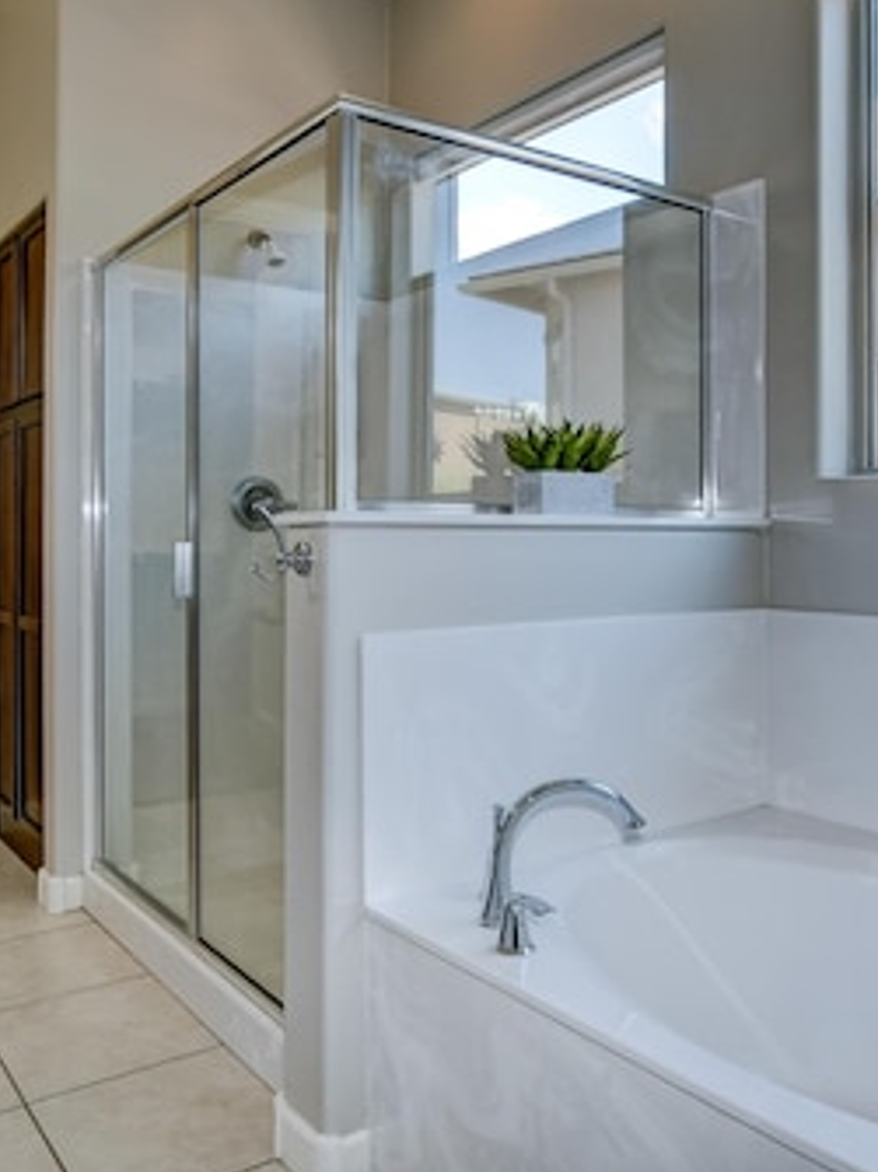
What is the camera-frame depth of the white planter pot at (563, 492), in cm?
210.7
